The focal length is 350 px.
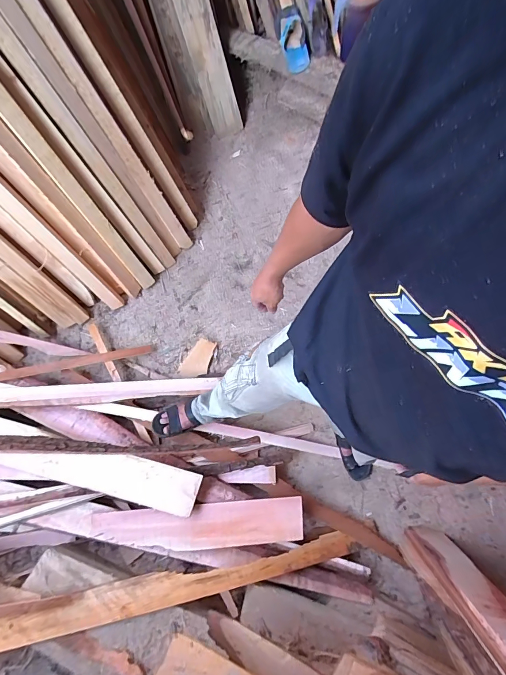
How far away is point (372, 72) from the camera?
196 mm

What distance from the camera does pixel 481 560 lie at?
1.237 metres

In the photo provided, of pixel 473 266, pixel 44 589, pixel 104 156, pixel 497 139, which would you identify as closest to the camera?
pixel 497 139

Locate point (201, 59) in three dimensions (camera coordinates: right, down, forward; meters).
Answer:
(-0.209, -1.142, 1.410)

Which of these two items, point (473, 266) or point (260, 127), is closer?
point (473, 266)

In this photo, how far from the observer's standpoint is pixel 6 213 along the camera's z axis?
1110 millimetres

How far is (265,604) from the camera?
1090 mm

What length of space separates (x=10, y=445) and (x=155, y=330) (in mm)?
594

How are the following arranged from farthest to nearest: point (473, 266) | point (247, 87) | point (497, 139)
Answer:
1. point (247, 87)
2. point (473, 266)
3. point (497, 139)

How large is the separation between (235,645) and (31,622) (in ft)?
1.833

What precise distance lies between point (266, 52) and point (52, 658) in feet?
7.365

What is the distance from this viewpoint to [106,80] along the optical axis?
1100 millimetres

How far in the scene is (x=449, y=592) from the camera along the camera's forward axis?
0.961 meters

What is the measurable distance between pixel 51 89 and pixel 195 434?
115.2cm

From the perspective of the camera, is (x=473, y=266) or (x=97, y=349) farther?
(x=97, y=349)

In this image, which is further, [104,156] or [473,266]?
[104,156]

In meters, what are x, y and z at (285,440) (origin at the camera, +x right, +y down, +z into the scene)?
(0.118, 0.371, 1.298)

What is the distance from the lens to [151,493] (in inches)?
43.18

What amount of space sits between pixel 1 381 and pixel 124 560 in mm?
734

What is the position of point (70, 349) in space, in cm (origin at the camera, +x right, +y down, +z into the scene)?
(-70.4, 4.2, 137.9)

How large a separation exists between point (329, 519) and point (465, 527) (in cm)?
47.7

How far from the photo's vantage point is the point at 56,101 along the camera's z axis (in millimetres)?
1025

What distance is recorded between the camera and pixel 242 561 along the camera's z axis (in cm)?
111.9
